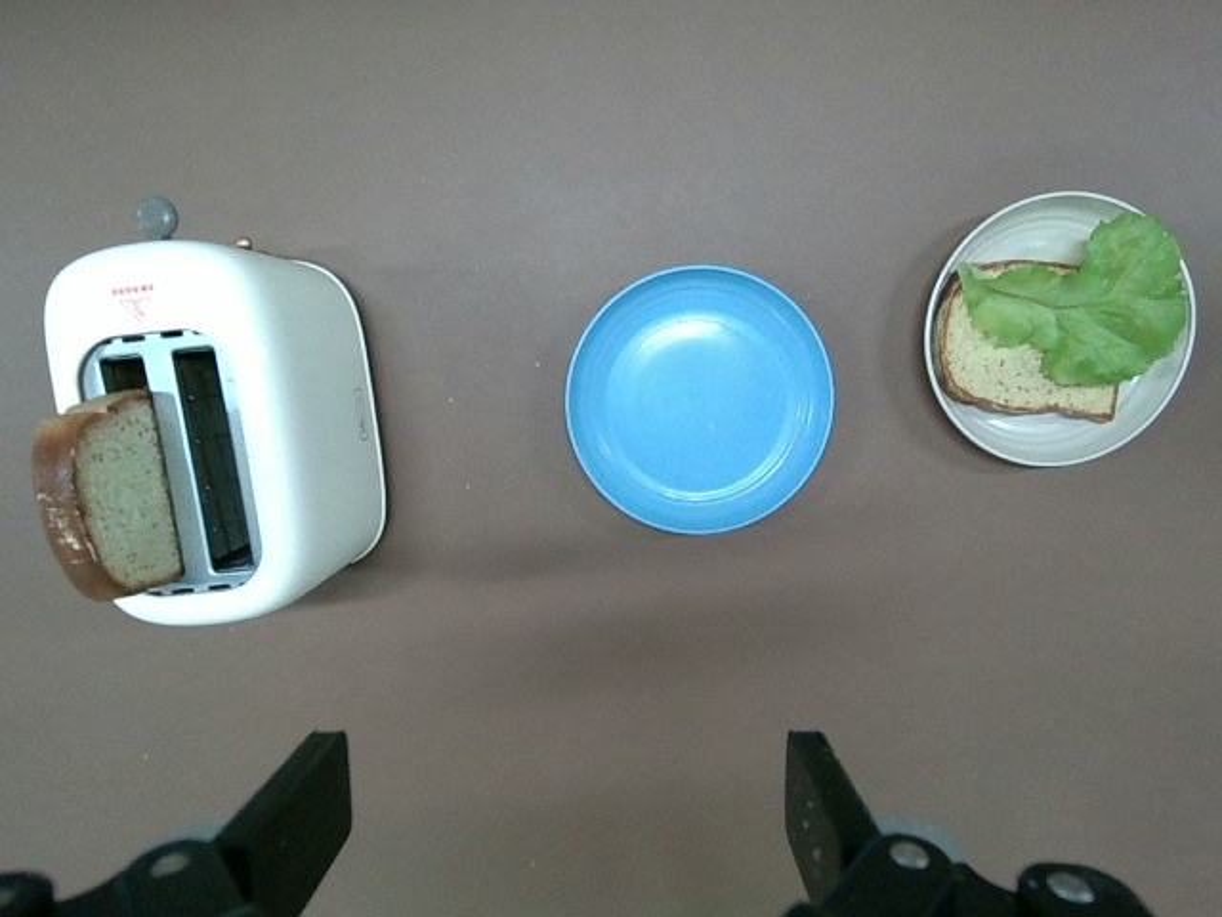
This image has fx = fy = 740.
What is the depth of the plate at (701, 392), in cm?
55.2
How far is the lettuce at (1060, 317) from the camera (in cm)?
52.7
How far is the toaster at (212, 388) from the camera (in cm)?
41.7
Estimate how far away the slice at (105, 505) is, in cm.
37.9
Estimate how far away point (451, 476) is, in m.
0.582
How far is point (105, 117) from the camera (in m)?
0.545
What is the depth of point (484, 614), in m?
0.598
